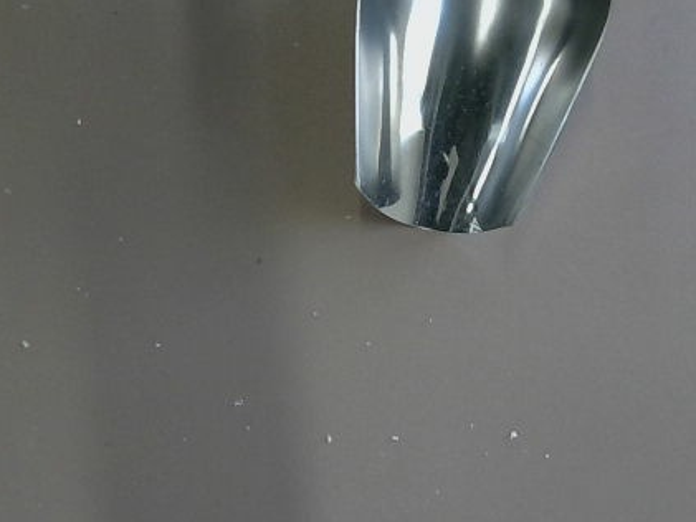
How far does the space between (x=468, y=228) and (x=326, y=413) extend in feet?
0.34

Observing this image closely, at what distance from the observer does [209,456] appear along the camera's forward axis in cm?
34.6

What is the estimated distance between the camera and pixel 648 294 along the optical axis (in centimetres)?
32.6

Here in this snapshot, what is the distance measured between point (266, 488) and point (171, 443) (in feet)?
0.15

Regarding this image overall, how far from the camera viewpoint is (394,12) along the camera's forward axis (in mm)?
287

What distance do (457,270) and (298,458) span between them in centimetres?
10.8

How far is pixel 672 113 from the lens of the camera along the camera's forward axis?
0.32 meters

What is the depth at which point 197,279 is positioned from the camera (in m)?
0.34

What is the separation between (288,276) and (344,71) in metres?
0.09

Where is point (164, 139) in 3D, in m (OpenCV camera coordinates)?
(-0.078, -0.052, 0.332)

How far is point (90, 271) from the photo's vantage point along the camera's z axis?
1.115ft

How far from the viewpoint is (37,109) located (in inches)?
13.13

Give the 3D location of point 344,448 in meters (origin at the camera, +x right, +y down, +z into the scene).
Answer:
(-0.001, 0.082, 0.342)

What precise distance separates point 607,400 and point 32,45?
0.955ft

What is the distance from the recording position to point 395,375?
1.106 ft

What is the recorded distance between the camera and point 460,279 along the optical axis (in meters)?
0.33

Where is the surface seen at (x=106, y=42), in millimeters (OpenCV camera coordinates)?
(-102, -93, 328)

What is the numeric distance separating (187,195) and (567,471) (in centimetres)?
20.5
